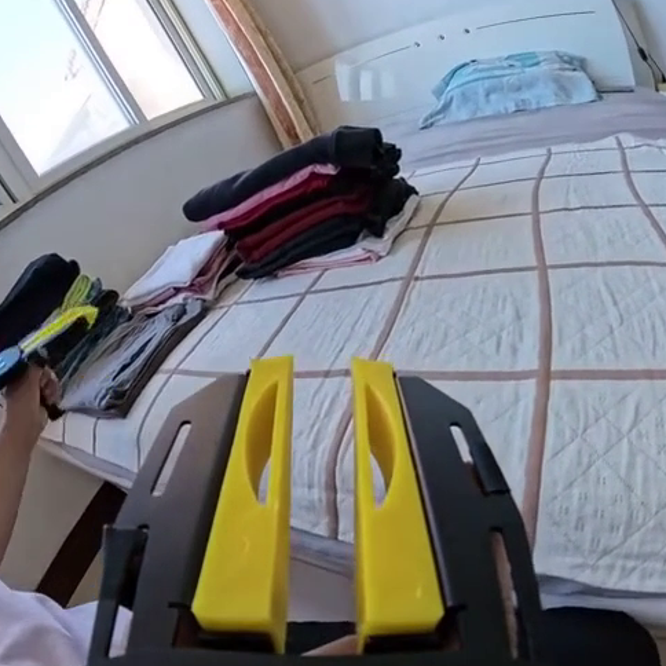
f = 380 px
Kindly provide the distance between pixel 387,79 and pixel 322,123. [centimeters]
65.1 cm

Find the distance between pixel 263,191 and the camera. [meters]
0.851 m

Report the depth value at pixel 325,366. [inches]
23.6 in

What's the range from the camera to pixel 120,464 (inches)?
30.0 in

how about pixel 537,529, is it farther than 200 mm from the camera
yes

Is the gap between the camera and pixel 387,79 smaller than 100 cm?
no

